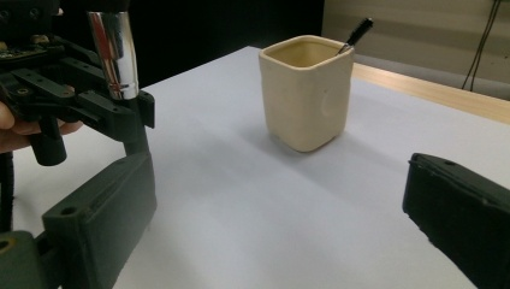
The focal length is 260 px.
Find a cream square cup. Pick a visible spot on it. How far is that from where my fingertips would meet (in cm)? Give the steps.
Where the fingertips would meet: pixel (275, 159), depth ≈ 11.2 cm
Cream square cup: pixel (304, 74), depth ≈ 24.2 cm
Ahead = object depth − fingertip depth = 24.2 − 11.2 = 13.0 cm
Right of the fingertips ≈ 3.8 cm
Down from the fingertips ≈ -7.1 cm
Straight-line distance = √(ahead² + right² + down²) = √(13.0² + 3.8² + (-7.1)²) = 15.3 cm
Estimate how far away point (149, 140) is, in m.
0.371
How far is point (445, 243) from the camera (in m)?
0.076
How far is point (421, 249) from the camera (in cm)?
20.6
